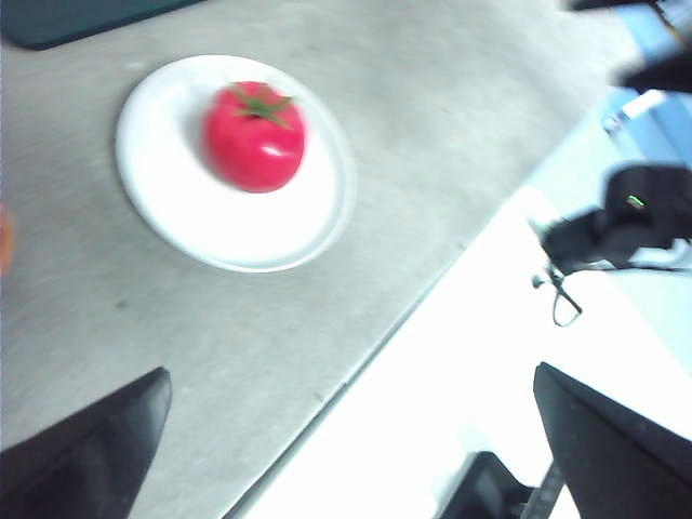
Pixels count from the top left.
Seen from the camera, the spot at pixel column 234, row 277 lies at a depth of 15 inches.
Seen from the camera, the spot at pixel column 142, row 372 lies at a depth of 13 inches.
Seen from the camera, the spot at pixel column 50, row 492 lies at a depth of 3 inches.
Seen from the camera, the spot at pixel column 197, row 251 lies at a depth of 14 inches.
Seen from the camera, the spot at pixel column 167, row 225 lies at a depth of 14 inches.
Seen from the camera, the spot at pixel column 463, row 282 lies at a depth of 20 inches.
